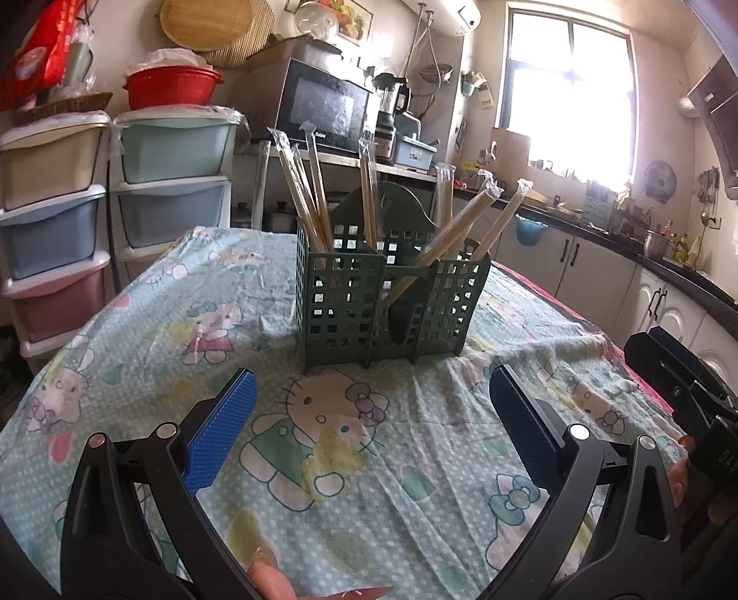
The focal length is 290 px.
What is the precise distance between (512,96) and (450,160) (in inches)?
33.13

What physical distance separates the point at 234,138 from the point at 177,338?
0.638 metres

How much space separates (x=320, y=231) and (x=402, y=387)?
15.7 centimetres

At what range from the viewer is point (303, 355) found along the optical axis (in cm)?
23.9

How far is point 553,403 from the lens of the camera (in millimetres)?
235

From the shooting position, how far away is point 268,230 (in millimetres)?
1053

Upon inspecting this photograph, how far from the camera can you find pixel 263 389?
8.18 inches

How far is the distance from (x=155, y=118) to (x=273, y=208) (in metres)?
0.686

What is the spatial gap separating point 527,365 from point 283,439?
0.266 metres

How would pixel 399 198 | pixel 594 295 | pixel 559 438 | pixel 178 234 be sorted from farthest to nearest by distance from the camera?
pixel 594 295 > pixel 178 234 > pixel 399 198 > pixel 559 438

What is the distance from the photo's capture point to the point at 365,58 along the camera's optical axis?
1.173 meters

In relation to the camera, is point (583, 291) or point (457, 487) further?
point (583, 291)

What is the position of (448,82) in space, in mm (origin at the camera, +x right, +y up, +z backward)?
(550, 1501, -1506)

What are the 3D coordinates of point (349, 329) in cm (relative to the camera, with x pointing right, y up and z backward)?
(-1.7, -2.5, -24.4)

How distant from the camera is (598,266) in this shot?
114.1 centimetres

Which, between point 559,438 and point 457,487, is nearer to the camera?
point 559,438

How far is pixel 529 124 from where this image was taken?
1621 mm

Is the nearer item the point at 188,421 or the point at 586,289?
the point at 188,421

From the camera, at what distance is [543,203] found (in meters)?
1.487

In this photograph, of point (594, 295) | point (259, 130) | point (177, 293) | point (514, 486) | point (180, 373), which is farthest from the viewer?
point (594, 295)

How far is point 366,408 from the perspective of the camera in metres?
0.211

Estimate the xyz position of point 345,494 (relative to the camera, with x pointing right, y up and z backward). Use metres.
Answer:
(-0.014, -0.115, -0.142)

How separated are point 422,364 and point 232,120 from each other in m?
0.701
